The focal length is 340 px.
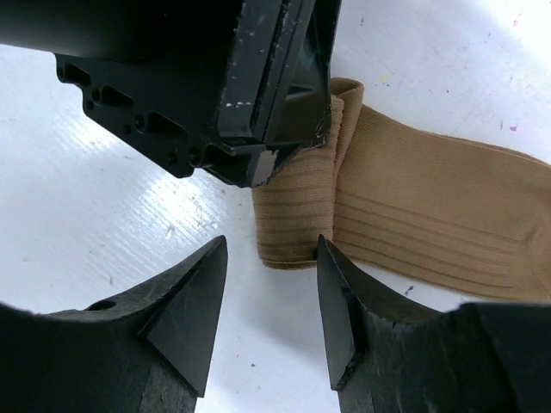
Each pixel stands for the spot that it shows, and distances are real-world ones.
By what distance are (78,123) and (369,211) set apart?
16.6 cm

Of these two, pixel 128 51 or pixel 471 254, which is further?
pixel 471 254

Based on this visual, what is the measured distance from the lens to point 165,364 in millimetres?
74

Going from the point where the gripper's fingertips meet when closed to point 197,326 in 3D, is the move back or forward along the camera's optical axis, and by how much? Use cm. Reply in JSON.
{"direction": "back", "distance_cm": 5.0}

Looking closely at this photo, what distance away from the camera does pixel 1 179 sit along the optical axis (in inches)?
7.40

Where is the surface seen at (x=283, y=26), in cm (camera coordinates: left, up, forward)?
(0.0, 3.7, 6.9)

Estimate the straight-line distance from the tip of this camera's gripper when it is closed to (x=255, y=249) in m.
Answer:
0.039

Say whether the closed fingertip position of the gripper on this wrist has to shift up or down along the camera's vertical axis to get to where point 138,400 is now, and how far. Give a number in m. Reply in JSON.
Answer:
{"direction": "down", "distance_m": 0.021}

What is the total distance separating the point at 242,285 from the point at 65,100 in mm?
141

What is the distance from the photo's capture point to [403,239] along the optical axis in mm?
182

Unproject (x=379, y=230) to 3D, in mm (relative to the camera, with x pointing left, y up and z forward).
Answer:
(-52, -14, 182)

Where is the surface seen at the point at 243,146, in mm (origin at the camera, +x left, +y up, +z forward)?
(8, 12, 71)

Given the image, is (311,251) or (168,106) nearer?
(168,106)

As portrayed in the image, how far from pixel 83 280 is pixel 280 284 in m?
0.112

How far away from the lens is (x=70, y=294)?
191 millimetres

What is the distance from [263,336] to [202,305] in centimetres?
9.6

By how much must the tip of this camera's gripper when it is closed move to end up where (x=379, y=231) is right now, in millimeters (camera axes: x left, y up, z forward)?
(-57, 4, 33)

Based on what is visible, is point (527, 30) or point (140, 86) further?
point (527, 30)

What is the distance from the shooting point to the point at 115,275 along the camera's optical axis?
7.48 inches

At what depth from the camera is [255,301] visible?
0.620 feet

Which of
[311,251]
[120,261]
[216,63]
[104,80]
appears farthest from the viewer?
[120,261]

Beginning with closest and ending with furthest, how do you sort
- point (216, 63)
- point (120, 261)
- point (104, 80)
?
point (216, 63) → point (104, 80) → point (120, 261)

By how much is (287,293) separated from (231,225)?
0.049 meters

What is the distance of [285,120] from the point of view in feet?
0.388

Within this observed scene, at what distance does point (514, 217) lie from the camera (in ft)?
0.585

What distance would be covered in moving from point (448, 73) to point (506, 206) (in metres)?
0.078

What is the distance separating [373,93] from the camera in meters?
0.180
